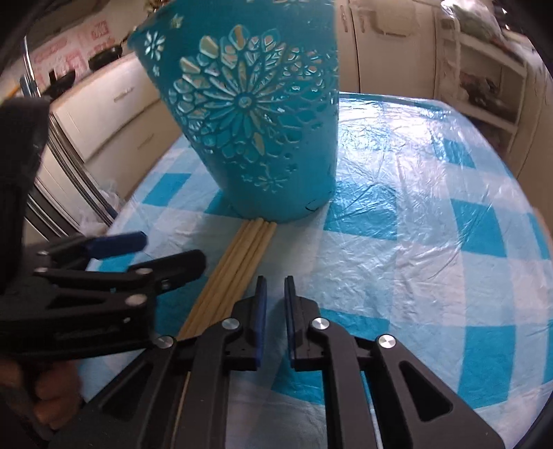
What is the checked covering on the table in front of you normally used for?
It is normally used to cover a table and protect it from spills and scratches.
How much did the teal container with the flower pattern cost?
I can't tell its price from the photo.
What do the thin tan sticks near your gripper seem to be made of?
Wood or bamboo
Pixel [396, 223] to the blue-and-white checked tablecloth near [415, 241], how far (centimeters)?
2.1
